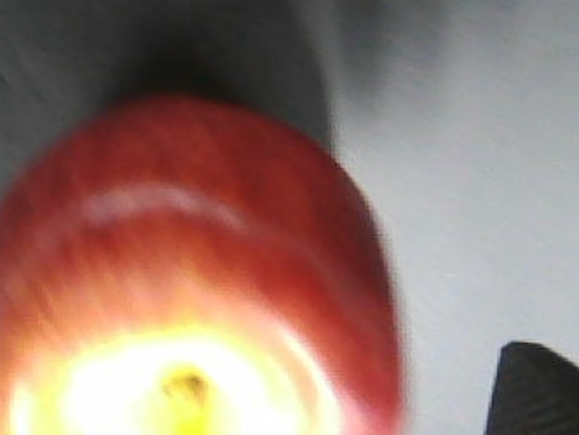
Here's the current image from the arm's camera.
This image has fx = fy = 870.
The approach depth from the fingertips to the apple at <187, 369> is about 6mm.
